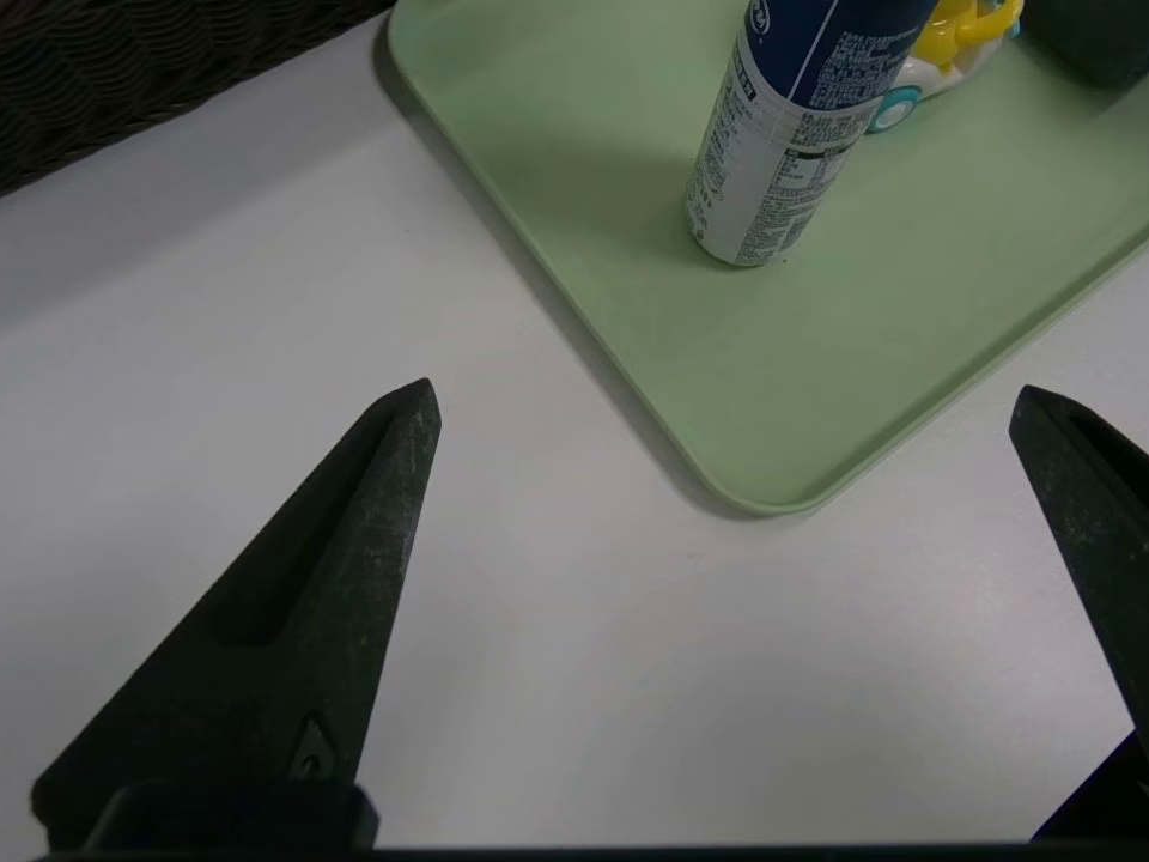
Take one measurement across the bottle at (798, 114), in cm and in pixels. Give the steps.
Real span ≈ 4.6 cm
Edge pixels: (725, 77), (855, 144)
Apparent span = √((855 - 725)² + (144 - 77)²) = 146 px
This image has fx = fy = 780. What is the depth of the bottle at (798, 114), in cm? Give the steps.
Distance = focal length × real span / apparent span = 780 × 4.6 / 146 = 24.6 cm
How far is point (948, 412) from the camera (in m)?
0.32
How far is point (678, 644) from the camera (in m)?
0.27
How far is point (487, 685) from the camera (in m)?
0.26
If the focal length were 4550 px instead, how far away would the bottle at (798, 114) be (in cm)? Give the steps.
Distance = focal length × real span / apparent span = 4550 × 4.6 / 146 = 143.4 cm
